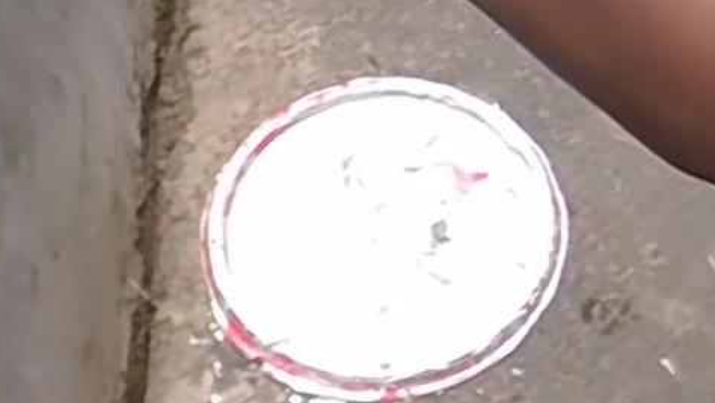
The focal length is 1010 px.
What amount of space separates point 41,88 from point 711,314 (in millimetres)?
544

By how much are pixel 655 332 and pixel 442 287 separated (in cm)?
17.9

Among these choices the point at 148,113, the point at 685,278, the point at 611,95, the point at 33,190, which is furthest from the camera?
the point at 148,113

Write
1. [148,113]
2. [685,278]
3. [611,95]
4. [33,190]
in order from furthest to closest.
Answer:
[148,113] > [685,278] > [33,190] > [611,95]

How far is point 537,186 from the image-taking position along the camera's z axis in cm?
88.5

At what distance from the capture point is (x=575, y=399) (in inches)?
31.74

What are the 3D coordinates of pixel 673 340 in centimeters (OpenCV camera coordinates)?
(25.9, 11.4, 81.4)

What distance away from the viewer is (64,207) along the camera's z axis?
71.0 centimetres

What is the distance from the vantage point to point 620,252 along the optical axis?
86.3 centimetres

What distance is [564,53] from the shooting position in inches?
13.34

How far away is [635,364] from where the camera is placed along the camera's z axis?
81.5 centimetres

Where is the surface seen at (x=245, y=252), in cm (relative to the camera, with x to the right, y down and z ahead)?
(-9.3, 4.3, 88.2)

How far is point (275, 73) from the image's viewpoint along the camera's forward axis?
1001mm

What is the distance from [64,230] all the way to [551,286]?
0.386 metres

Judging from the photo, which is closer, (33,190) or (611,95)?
(611,95)

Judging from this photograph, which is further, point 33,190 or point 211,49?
point 211,49

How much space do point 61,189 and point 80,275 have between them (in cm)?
6.4

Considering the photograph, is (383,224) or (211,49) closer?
(383,224)

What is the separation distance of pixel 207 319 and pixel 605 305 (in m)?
0.333

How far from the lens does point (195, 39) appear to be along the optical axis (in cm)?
102.8

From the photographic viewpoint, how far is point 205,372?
84.7 centimetres

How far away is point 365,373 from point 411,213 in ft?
0.494

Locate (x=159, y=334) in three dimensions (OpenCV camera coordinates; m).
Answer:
(-0.161, 0.108, 0.869)
